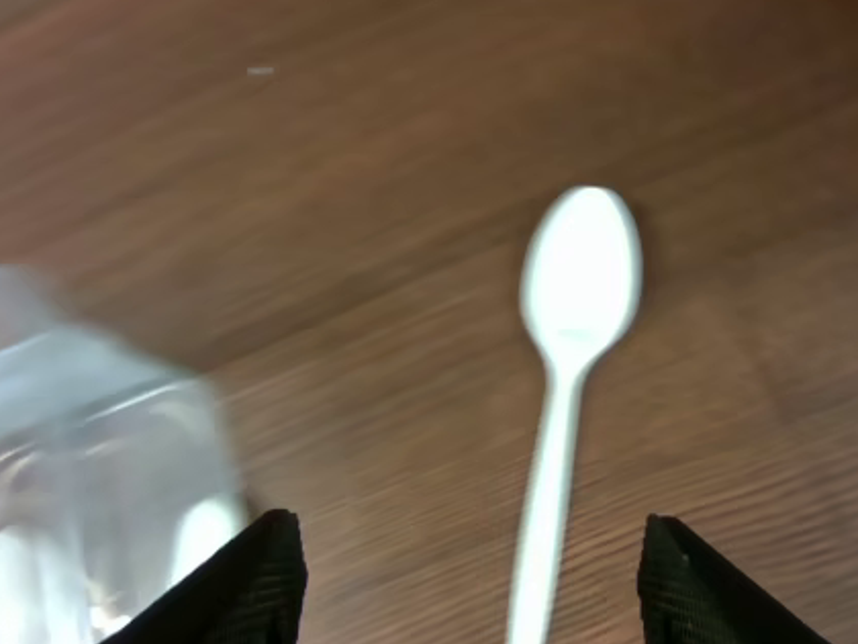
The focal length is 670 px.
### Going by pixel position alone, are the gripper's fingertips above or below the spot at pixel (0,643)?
above

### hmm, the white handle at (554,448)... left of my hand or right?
right

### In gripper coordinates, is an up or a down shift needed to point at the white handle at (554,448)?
down

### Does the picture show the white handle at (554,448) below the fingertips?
no

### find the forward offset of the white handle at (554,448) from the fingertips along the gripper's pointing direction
roughly 11.9 centimeters

